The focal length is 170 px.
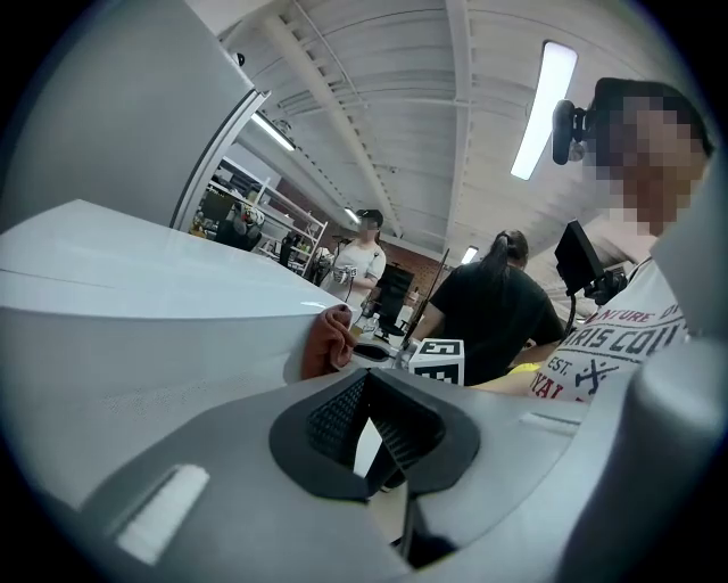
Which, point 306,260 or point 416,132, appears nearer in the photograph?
point 416,132

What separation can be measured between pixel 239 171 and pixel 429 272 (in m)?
4.606

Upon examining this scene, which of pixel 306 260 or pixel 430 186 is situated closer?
pixel 430 186

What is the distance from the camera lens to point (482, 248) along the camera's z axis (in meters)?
3.657

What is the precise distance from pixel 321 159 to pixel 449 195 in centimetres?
262.2

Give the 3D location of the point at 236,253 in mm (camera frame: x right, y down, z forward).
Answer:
(-270, -73, 307)

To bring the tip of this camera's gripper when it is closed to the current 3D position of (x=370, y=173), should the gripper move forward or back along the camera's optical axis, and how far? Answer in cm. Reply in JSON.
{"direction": "forward", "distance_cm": 261.9}

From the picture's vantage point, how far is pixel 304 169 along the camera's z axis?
3.317 metres

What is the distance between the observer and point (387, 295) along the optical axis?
11.872 ft

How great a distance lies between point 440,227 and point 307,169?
10.978 ft

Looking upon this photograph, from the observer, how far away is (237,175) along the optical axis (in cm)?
241.6

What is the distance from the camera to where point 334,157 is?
279.2 cm

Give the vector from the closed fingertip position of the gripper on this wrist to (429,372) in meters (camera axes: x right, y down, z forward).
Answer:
(0.066, 0.044, 0.069)

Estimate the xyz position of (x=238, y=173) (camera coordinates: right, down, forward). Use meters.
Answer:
(-2.292, -2.075, 2.341)

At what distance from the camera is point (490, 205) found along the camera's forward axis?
222.1 centimetres

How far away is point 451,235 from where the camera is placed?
11.604 ft

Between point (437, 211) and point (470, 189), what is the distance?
1051 mm

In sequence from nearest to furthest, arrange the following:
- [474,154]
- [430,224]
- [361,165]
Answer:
[474,154] < [361,165] < [430,224]

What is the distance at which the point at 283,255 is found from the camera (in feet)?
9.030

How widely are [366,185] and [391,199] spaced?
0.646m

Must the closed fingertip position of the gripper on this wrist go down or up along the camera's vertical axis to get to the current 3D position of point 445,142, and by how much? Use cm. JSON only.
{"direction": "up", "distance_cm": 181.6}

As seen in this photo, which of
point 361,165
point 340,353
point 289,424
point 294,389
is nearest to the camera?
point 289,424

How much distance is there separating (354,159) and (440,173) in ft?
5.015

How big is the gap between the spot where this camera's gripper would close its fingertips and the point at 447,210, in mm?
3649

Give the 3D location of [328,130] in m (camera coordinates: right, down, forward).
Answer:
(-0.575, -2.464, 2.087)

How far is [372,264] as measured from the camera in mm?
1394

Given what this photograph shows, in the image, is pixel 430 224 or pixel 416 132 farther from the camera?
pixel 430 224
